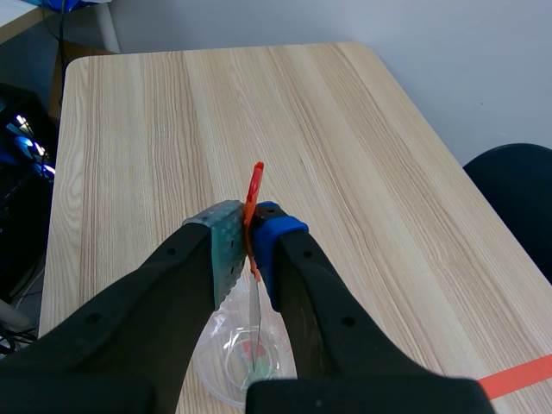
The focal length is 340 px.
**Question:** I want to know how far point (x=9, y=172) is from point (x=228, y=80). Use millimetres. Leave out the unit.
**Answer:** 861

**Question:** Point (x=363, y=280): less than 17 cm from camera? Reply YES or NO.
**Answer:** NO

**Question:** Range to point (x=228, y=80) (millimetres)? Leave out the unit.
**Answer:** 611

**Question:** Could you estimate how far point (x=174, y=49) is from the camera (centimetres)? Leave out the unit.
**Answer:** 87

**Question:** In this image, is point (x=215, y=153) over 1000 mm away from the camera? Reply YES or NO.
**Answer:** NO

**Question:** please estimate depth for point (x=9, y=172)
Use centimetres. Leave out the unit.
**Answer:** 103

